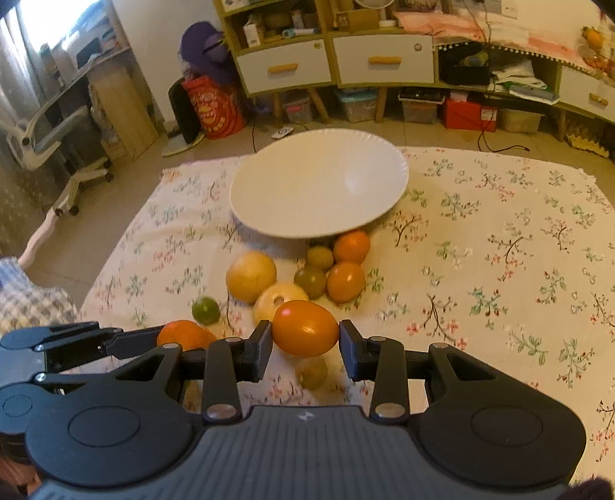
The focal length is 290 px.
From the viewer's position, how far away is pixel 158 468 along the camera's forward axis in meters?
0.04

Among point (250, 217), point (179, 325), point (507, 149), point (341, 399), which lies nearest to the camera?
point (179, 325)

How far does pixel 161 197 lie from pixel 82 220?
1.31 m

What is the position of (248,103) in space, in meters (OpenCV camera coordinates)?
(-0.275, -0.767, 1.225)

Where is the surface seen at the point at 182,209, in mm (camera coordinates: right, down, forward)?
(-183, -78, 396)

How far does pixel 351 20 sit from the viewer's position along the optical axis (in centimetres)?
72.7

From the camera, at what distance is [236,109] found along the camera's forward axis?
124.0cm

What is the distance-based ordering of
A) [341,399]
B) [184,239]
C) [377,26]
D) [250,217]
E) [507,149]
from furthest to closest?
1. [507,149]
2. [377,26]
3. [184,239]
4. [250,217]
5. [341,399]

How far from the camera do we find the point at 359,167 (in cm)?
35.1

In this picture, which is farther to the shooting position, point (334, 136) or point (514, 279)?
point (334, 136)

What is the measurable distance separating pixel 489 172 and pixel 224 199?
1.230 ft

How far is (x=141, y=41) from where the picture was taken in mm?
1075

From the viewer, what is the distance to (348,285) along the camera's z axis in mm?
248

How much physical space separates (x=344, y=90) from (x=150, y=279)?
42.27 inches

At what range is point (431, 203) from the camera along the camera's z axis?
0.31 m

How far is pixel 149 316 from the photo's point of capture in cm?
29.4

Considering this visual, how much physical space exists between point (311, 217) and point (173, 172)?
327mm

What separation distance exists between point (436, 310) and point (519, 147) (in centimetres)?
106.1

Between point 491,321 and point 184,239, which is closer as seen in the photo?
point 491,321

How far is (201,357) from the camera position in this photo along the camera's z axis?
90 mm

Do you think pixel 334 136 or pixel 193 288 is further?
pixel 334 136

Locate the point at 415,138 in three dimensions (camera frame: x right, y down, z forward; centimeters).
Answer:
(42.1, -46.5, 95.8)

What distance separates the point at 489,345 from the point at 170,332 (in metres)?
0.24
